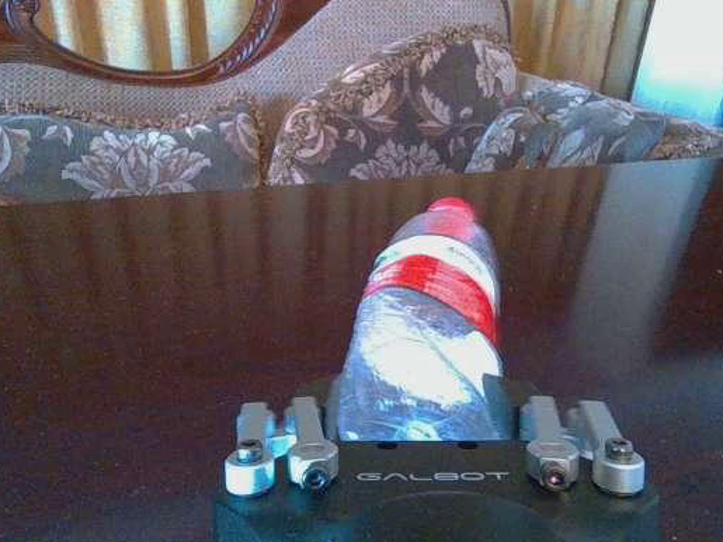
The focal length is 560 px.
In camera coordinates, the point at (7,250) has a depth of 0.38m.
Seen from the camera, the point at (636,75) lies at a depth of 2.21m.
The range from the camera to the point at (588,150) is 1.12m.
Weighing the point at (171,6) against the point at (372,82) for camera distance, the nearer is the point at (372,82).
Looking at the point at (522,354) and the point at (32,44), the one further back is the point at (32,44).
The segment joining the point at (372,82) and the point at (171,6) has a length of 0.91m.
